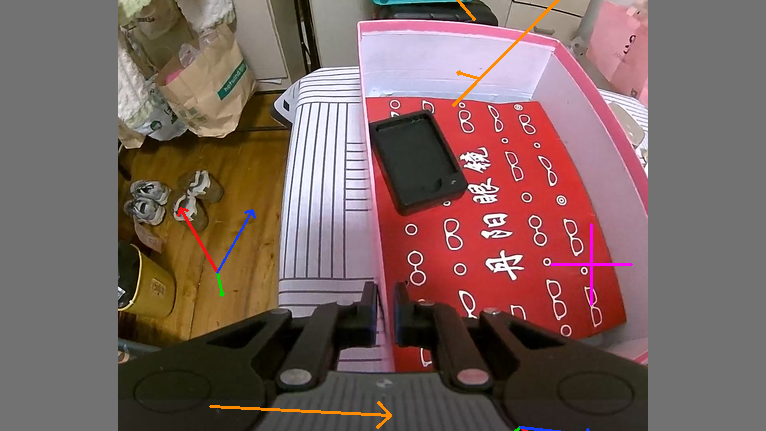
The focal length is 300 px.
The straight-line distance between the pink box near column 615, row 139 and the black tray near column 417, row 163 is 17.9 cm.
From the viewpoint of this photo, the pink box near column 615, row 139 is 19.1 cm away.
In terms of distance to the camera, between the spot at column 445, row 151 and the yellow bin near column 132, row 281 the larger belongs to the yellow bin near column 132, row 281.
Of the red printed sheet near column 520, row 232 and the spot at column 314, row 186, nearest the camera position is the red printed sheet near column 520, row 232.
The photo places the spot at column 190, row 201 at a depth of 94.3 cm.
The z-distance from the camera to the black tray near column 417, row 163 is 25.8 cm.
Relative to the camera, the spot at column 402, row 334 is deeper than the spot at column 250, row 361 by 2.9 cm.
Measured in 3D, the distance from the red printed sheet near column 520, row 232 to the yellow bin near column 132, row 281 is 92.2 cm.
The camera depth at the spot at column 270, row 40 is 97.7 cm.
